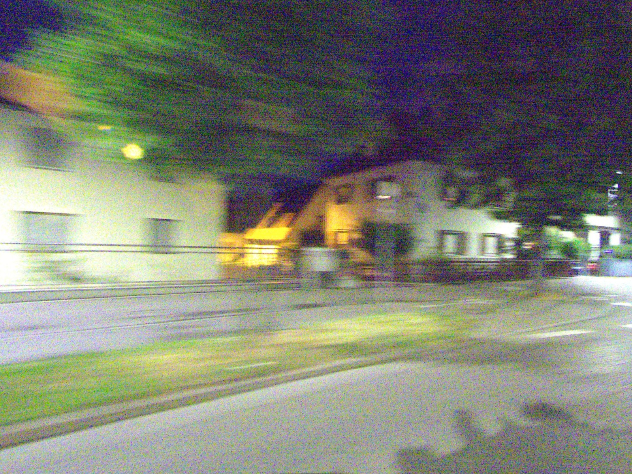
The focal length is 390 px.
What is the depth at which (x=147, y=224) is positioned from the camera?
1585cm

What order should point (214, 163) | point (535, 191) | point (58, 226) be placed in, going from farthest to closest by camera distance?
point (58, 226), point (535, 191), point (214, 163)

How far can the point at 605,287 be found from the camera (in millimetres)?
15431

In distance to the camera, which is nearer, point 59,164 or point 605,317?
point 605,317

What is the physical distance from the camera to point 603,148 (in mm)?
11906

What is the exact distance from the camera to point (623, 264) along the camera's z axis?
2568 cm

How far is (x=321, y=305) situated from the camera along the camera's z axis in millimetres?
8795

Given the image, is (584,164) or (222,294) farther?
(584,164)

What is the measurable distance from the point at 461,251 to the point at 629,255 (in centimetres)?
1492

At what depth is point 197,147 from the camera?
5.15m

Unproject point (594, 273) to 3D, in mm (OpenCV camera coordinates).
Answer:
(16688, 2098, 23357)

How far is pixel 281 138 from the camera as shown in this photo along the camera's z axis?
201 inches

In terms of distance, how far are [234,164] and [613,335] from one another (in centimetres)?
702

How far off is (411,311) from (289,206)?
30.7 metres

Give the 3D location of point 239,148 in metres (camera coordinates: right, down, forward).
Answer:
(-0.93, -1.03, 4.72)

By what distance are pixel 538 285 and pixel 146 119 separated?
12.8 meters

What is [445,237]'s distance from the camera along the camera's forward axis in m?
22.5

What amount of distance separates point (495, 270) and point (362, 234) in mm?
7164

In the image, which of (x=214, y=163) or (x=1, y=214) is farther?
(x=1, y=214)

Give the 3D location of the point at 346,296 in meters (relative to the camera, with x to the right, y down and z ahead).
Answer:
(0.79, 1.49, 10.18)

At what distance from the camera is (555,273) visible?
20407 mm

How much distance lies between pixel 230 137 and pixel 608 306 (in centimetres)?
1094

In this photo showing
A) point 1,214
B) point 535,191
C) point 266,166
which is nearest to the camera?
point 266,166
